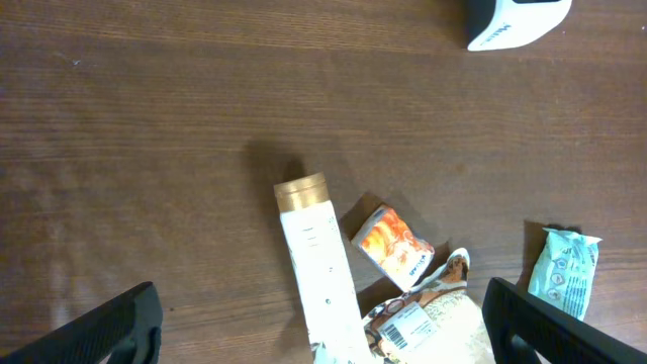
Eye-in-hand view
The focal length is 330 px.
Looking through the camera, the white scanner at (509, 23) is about 31.6 cm away.
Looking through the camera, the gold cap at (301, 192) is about 28.7 cm away.
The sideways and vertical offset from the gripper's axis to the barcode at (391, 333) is 6.6 cm to the right and 20.2 cm down.
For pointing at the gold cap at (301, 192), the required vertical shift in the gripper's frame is down.
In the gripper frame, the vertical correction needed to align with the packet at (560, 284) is 19.8 cm down.
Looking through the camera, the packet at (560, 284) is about 37.4 cm away.
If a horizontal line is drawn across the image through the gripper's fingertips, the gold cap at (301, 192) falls above it.
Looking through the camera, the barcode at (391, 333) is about 32.1 cm away.
